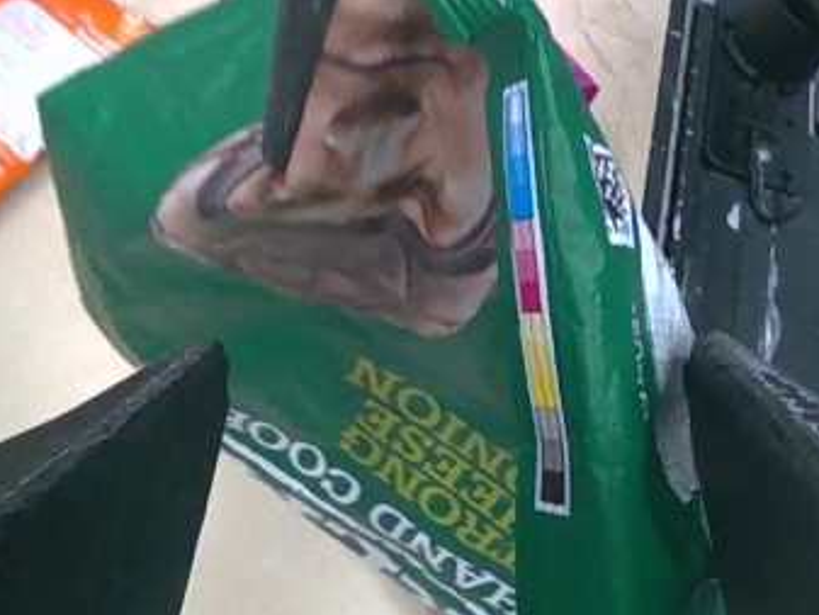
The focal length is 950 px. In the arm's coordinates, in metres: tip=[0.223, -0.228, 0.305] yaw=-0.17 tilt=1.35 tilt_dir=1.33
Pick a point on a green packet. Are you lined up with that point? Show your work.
Green packet: at (424, 297)
Going straight down, the gripper lands at: (455, 356)
Error right in the image ≈ 0.000 m
Error up in the image ≈ 0.019 m
Image right, in the arm's axes = (cos(yaw), sin(yaw)) = (cos(-0.17), sin(-0.17)) = (0.986, -0.169)
Image up, in the arm's axes = (-sin(yaw), cos(yaw)) = (0.169, 0.986)
Move = error right × image right + error up × image up = 0.000 × (0.986, -0.169) + 0.019 × (0.169, 0.986) = (0.003, 0.019) m
Goal = tip + move = (0.223, -0.228) + (0.003, 0.019) = (0.226, -0.209) m
Length of the move = √(0.003² + 0.019²) = 0.019 m
Lined up (within 0.02 m)? 0.019 < 0.02, so yes
